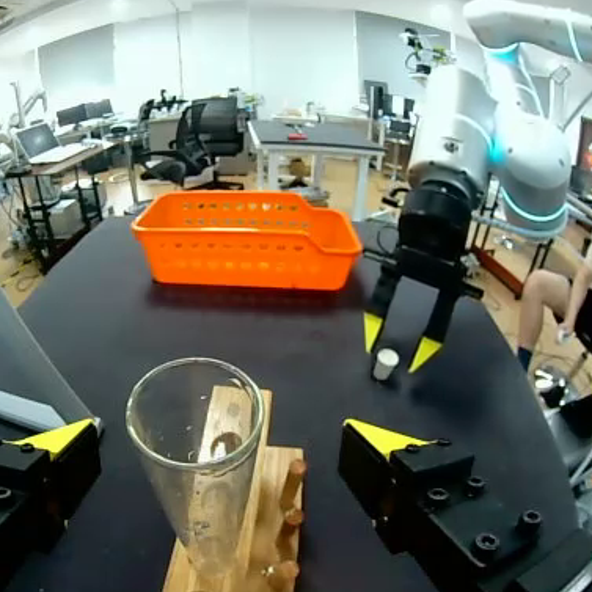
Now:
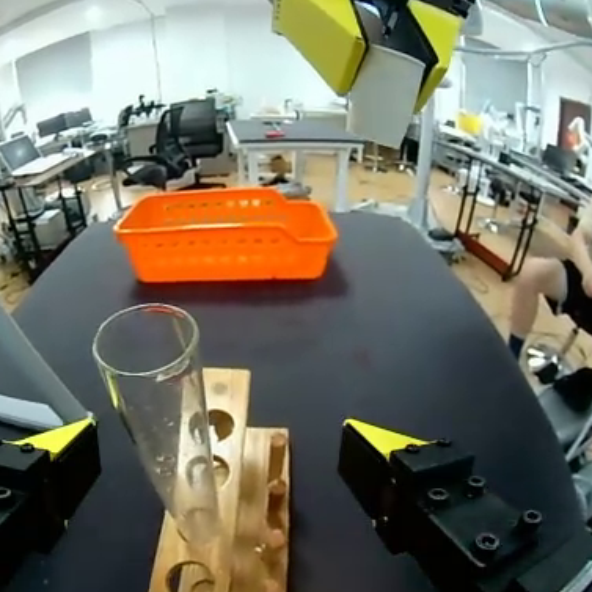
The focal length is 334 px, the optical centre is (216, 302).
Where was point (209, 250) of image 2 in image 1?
[229, 253]
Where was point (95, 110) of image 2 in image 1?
[115, 102]
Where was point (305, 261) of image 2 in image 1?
[327, 272]
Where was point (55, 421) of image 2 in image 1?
[57, 422]
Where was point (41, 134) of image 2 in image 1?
[61, 123]
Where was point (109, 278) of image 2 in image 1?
[124, 276]
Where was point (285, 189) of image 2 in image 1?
[303, 192]
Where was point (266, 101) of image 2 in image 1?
[288, 102]
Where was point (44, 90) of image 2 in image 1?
[66, 79]
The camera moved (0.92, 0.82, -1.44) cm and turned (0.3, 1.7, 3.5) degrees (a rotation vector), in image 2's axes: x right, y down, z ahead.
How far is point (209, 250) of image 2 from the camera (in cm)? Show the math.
Same point in image 1: (229, 253)
Lens distortion: small
Corrected for the turn = (229, 253) rotated by (-0.3, -1.7, -3.5) degrees = (216, 254)
Parallax in x = 216 − 209 = 7 px, too small to triangulate
Estimated depth ≈ 42.0 cm
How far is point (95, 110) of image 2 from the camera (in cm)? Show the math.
Same point in image 1: (115, 102)
Lens distortion: too large to triangulate
Estimated depth ≈ 461.1 cm
